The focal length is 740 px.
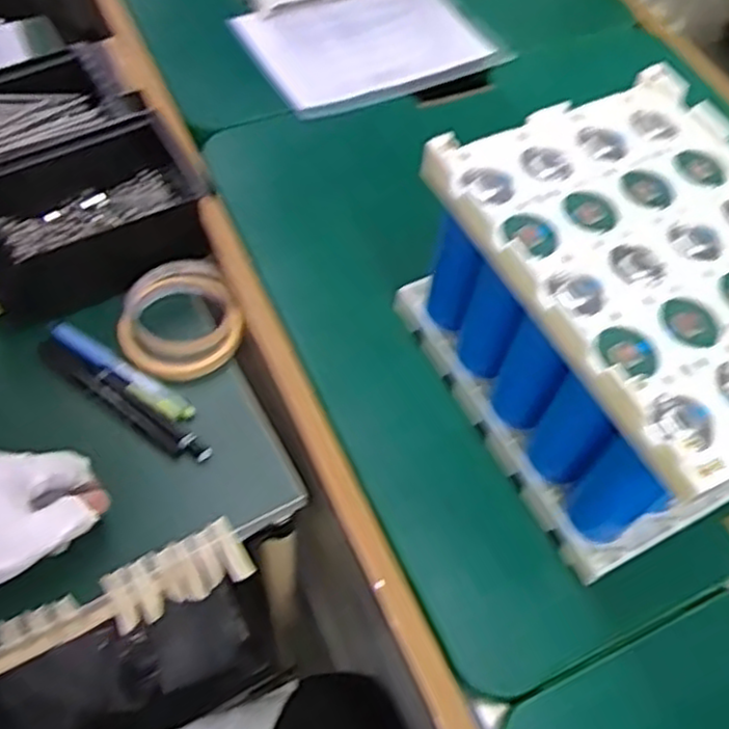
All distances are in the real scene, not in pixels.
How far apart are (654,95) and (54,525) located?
0.457 meters

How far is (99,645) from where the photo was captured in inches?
36.81

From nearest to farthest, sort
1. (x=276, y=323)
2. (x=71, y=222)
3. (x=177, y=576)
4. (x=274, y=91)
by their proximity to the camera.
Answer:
(x=177, y=576), (x=276, y=323), (x=71, y=222), (x=274, y=91)

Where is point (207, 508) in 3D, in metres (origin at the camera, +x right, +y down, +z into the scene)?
(-0.108, 0.099, 0.510)

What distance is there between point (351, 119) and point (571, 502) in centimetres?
40.7

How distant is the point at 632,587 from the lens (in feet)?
1.505

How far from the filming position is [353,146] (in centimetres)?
66.7

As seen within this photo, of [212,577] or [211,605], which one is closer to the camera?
[212,577]

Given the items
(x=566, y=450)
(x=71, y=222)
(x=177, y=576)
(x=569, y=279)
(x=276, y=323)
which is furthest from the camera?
(x=71, y=222)

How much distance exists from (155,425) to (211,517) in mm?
82

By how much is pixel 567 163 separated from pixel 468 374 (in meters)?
0.152

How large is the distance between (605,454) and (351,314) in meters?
0.237

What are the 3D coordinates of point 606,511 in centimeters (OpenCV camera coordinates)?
(14.0, 8.5, 42.9)

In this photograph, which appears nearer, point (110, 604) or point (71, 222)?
point (110, 604)

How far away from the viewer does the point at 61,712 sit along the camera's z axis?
0.903 metres

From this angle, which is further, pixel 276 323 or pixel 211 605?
pixel 211 605

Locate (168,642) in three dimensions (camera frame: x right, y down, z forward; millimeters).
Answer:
(-257, 365, 973)

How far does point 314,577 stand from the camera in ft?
2.562

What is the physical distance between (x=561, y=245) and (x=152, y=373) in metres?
0.316

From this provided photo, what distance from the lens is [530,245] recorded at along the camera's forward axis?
40.6 centimetres

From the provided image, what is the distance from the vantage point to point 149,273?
58.8 cm

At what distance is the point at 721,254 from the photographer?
413 millimetres

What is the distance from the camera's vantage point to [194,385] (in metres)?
0.562
